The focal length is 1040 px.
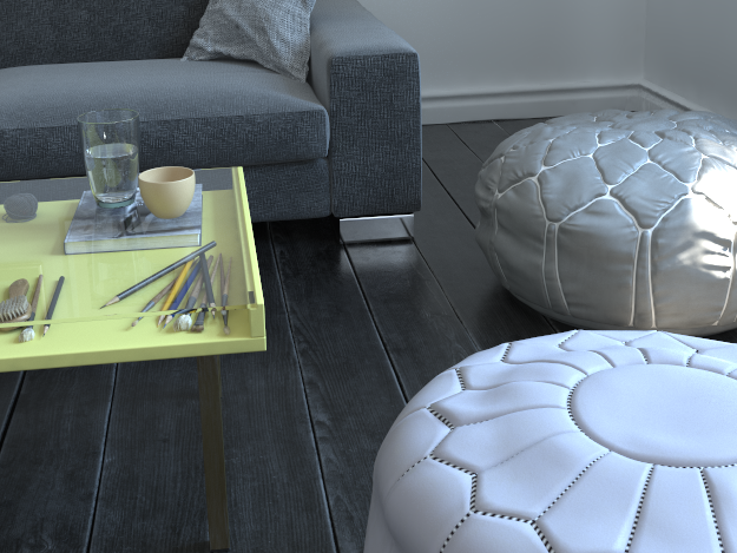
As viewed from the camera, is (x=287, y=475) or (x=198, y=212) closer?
(x=287, y=475)

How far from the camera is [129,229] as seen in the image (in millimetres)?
10902

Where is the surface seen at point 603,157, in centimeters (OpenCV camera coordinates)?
(46, -23, 204)

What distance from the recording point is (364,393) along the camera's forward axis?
1908mm

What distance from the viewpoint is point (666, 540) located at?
36.7 inches

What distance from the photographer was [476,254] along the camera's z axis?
2.52 m

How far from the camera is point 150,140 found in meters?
2.35

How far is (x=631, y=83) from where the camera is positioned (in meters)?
3.73

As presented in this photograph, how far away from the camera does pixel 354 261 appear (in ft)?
8.16

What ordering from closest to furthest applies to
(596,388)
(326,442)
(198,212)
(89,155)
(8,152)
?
(596,388), (89,155), (326,442), (8,152), (198,212)

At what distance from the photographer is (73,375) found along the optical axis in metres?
1.98

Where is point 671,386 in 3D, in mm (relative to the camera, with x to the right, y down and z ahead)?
(312, 110, 1122)

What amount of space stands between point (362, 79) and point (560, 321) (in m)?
0.73

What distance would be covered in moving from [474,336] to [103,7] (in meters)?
1.57

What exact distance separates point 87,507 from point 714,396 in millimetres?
944

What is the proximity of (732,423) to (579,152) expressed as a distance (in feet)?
3.54

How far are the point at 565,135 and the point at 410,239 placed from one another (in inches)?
24.0

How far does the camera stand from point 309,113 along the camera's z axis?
2404mm

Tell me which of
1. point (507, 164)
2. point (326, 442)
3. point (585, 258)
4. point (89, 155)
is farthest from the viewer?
point (507, 164)

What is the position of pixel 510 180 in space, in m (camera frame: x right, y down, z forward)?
(0.29, -0.19, 2.11)

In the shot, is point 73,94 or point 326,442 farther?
point 73,94

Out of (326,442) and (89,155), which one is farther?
(326,442)

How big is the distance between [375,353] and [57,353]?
871 millimetres
